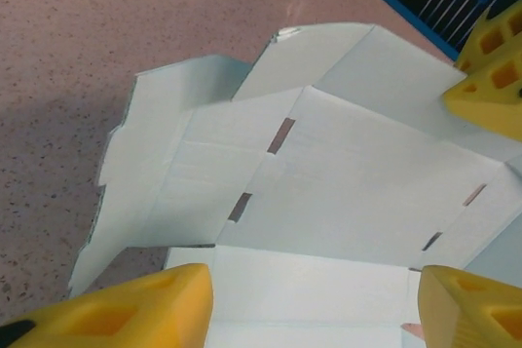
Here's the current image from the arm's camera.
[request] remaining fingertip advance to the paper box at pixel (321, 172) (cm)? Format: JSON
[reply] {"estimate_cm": 9.5}
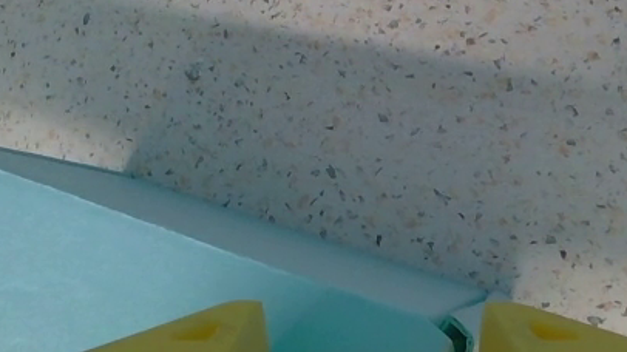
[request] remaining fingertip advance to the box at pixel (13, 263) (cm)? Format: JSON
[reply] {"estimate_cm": 2.7}
